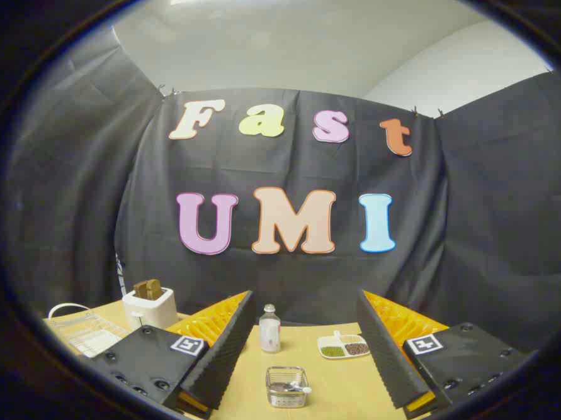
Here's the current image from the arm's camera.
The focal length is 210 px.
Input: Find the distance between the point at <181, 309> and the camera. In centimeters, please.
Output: 78 centimeters
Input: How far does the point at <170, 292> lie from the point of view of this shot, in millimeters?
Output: 571 millimeters
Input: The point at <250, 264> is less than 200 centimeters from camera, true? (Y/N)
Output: Y
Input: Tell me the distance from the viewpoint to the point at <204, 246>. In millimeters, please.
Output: 846 millimeters
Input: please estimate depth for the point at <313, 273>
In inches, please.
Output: 31 inches
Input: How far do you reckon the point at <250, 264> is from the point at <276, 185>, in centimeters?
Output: 40 centimeters
